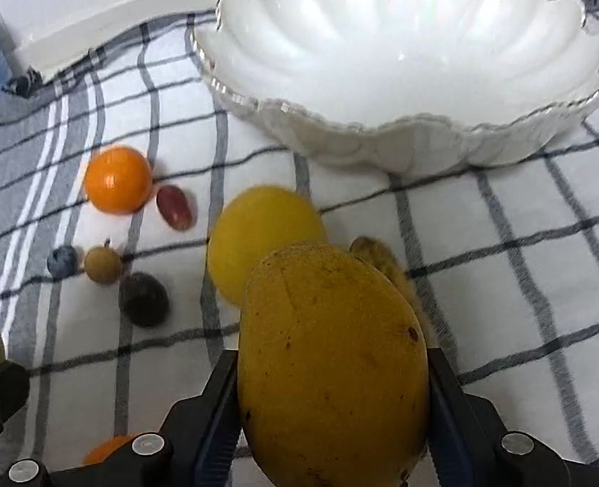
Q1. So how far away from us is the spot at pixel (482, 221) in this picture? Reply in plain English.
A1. Around 0.228m.

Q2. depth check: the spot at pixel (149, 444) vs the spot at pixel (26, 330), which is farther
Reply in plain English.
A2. The spot at pixel (26, 330) is more distant.

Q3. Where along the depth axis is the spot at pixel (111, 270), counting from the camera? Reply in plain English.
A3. The camera is 0.234m from the spot at pixel (111, 270).

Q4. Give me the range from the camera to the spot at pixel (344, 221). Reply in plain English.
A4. Around 0.242m.

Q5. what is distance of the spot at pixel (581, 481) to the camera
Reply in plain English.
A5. It's 0.060m away.

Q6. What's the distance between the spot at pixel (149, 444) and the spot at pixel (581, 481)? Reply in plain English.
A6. They're about 0.081m apart.

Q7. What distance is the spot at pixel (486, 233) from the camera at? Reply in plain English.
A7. Depth: 0.223m.

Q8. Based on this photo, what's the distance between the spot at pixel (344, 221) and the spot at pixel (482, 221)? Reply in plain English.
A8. 0.077m

